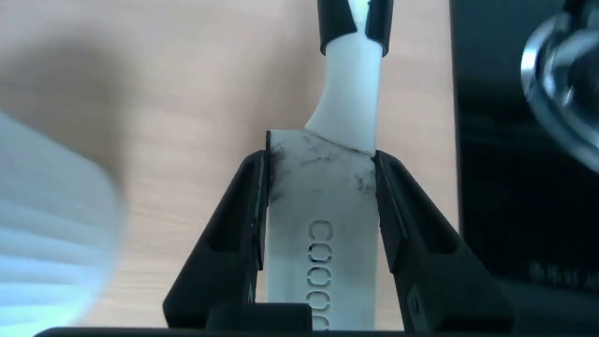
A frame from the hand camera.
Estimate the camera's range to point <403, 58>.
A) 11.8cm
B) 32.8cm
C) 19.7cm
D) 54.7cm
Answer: B)
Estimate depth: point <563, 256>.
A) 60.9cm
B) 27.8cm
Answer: B)
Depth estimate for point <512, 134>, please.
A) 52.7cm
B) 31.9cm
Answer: B)
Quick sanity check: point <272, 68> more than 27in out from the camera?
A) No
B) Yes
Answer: A)
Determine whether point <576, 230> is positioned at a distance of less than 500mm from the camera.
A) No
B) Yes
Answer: B)
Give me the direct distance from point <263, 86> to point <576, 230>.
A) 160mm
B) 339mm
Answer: B)
